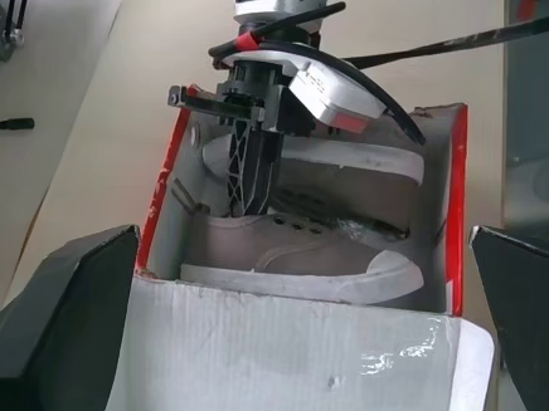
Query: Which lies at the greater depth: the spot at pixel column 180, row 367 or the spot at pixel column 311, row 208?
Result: the spot at pixel column 311, row 208
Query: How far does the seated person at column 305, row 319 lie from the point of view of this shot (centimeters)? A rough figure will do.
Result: seated person not found
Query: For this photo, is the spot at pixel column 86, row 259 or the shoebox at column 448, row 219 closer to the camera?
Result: the spot at pixel column 86, row 259
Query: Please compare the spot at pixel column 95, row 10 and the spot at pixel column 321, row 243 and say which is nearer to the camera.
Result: the spot at pixel column 321, row 243
